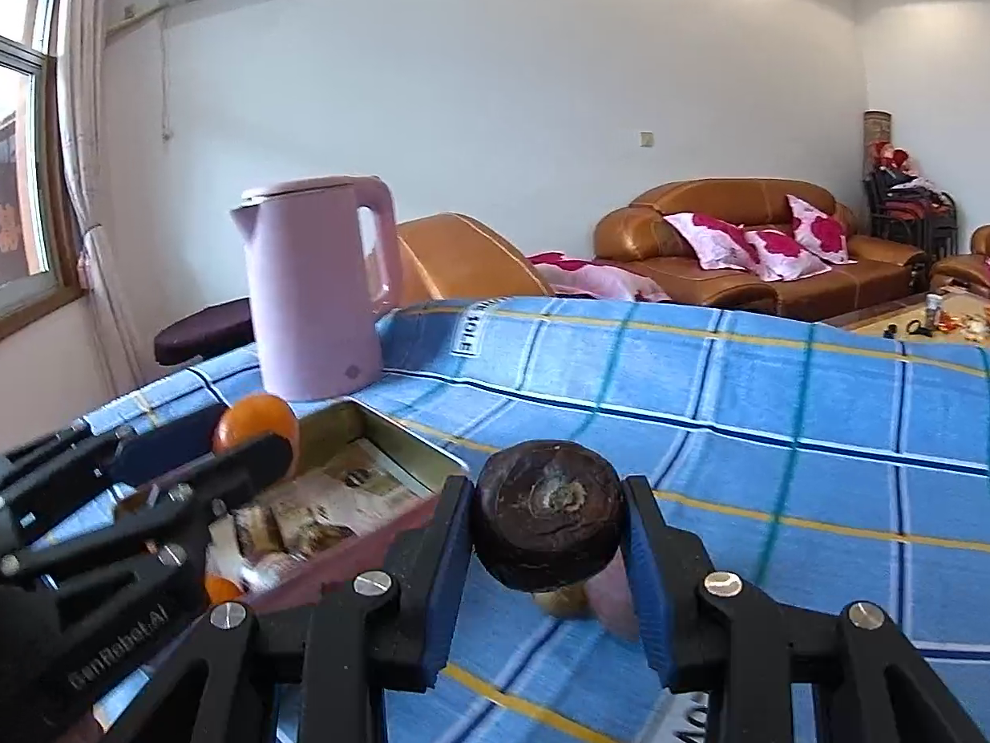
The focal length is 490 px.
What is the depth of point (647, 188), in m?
2.660
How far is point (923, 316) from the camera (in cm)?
136.6
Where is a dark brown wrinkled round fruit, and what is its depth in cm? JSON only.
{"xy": [547, 509], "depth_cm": 10.6}
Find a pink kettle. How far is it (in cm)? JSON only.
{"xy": [316, 310], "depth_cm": 43.6}
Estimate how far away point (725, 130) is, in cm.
274.6
